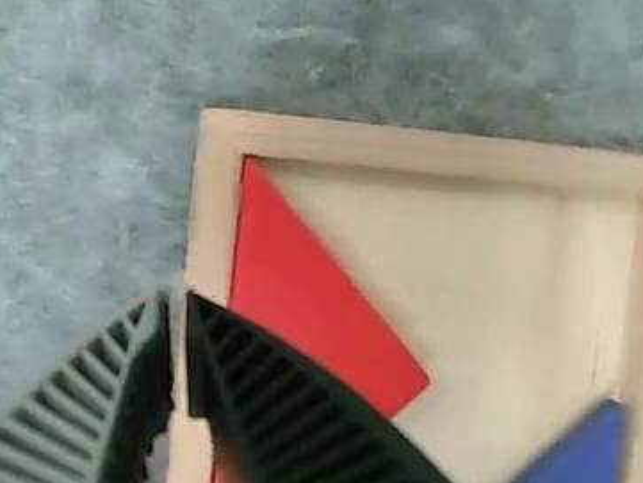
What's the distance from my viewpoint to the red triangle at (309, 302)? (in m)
About 0.185 metres
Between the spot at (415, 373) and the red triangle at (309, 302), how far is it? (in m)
About 0.030 metres
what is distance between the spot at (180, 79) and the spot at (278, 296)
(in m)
About 0.056 metres
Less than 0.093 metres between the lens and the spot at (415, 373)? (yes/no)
No
